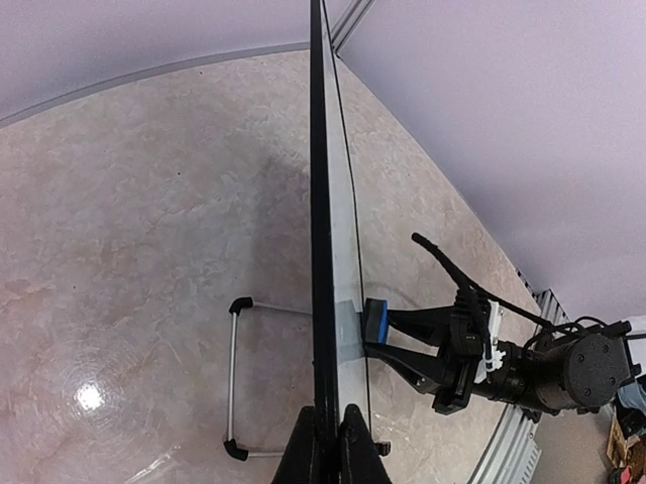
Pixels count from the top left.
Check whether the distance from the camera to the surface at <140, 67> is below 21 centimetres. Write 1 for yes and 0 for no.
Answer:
0
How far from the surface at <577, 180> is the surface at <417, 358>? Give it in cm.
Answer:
~51.3 centimetres.
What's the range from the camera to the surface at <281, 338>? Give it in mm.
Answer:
~353 millimetres.
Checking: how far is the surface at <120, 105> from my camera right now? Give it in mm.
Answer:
~376 millimetres.
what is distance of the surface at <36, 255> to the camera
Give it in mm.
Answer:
~262 millimetres.
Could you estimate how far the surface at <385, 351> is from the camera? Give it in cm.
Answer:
~29.5 centimetres.
